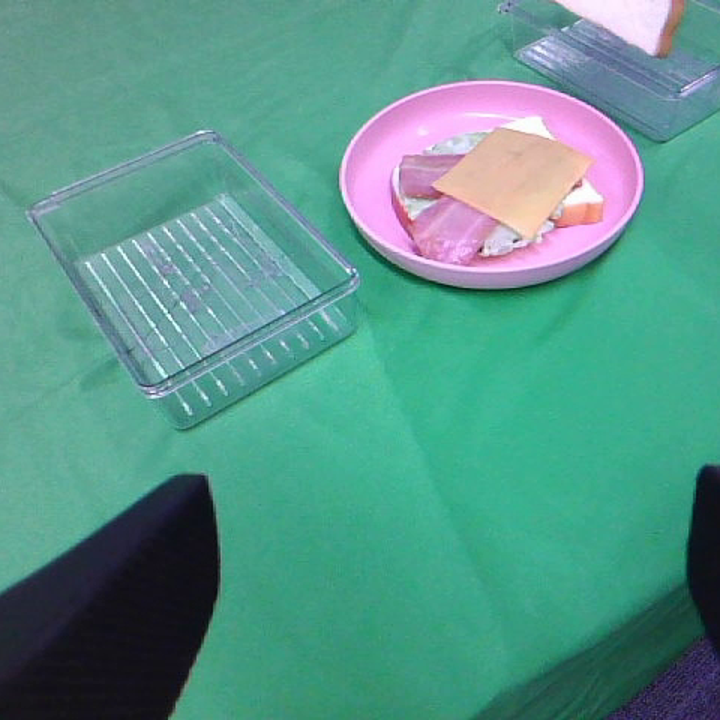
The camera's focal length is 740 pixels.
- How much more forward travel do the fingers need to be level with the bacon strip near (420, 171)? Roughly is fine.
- 17 inches.
